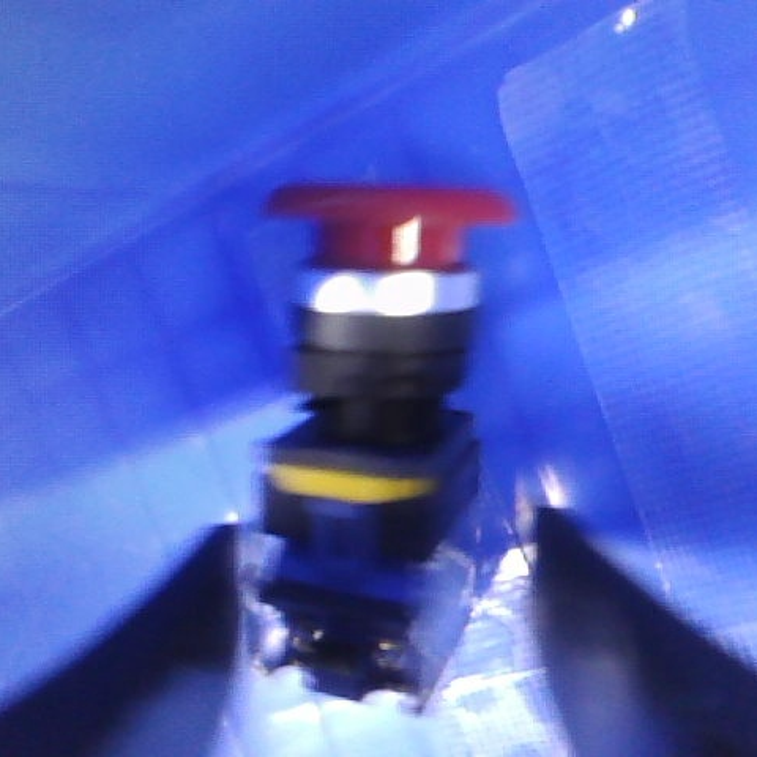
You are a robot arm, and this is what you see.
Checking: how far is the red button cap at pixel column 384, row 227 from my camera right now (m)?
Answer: around 0.11 meters
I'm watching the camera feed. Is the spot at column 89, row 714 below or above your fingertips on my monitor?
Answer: below
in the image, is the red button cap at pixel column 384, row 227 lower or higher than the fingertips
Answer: higher
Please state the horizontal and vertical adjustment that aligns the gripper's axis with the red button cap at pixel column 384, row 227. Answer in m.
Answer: 0.00 meters to the left and 0.05 meters up
